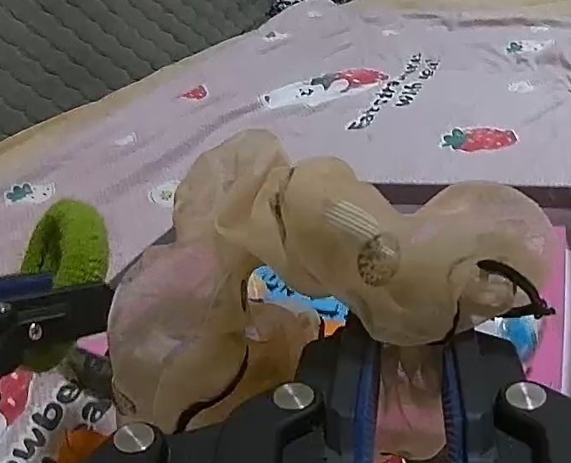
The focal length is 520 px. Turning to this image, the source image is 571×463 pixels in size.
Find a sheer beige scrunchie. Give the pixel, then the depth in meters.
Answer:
[332,246], 0.088 meters

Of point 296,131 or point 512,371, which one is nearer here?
point 512,371

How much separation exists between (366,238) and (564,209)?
12.29 inches

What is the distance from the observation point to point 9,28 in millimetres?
788

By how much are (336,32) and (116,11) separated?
47.1 centimetres

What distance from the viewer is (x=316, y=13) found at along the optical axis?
109.0 centimetres

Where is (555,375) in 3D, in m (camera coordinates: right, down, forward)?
(0.129, 0.076, 0.227)

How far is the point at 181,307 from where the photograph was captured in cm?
9.6

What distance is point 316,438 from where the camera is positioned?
78 millimetres

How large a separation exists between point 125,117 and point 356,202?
0.755 m

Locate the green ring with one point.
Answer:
[68, 246]

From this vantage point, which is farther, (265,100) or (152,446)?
(265,100)

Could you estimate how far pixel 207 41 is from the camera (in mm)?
1223

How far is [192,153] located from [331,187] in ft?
1.712

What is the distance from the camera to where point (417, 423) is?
10.5 centimetres

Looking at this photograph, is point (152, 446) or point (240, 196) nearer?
point (152, 446)

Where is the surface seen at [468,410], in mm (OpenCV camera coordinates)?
(27, 29, 76)

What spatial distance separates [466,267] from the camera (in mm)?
83

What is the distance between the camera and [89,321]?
0.178 meters
